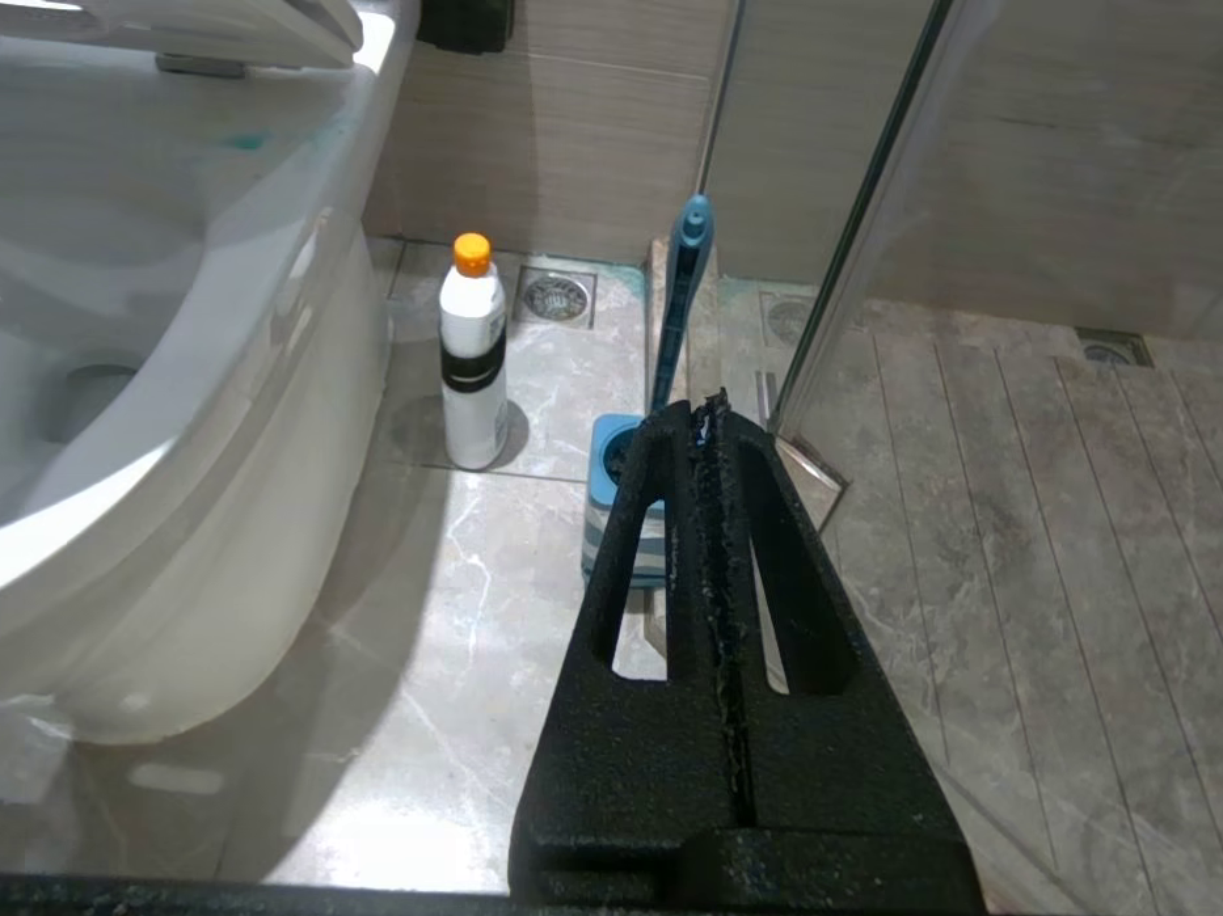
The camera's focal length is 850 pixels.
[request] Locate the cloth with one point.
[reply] The camera can't see the cloth from here.
[request] Is the breadth of the cleaner smaller than 2 inches? Answer yes or no.
[reply] No
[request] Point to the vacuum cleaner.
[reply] I don't see any vacuum cleaner in this image.
[request] is there a bowl here
Answer yes or no.
[reply] Yes
